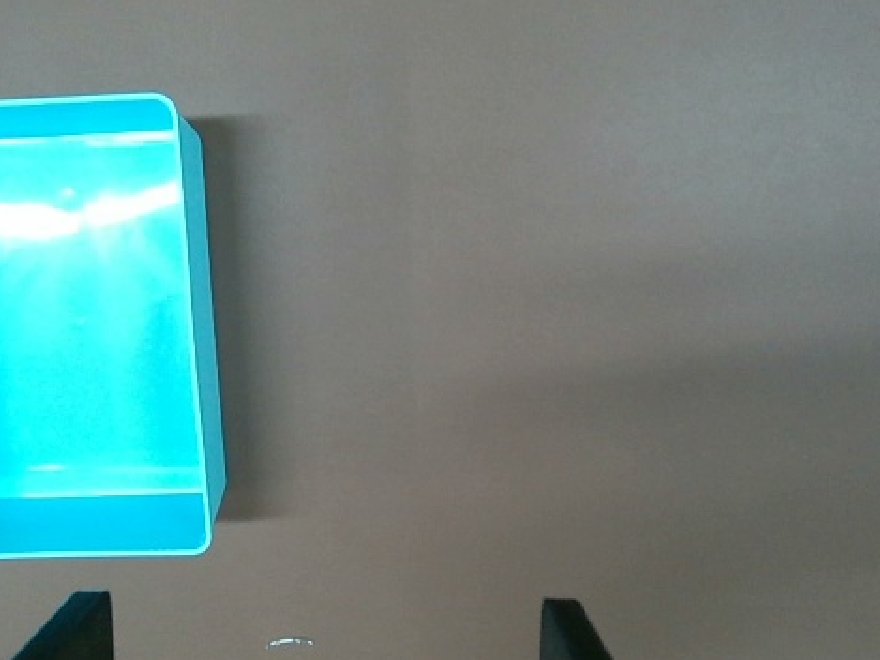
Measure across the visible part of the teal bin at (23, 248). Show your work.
Real size ≈ 32.8 cm
Edge pixels: (6, 100), (39, 556)
Size in pixels = √((39 − 6)² + (556 − 100)²) = 457 px
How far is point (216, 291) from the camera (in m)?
0.595
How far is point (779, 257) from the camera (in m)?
0.588
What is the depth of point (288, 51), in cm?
56.1
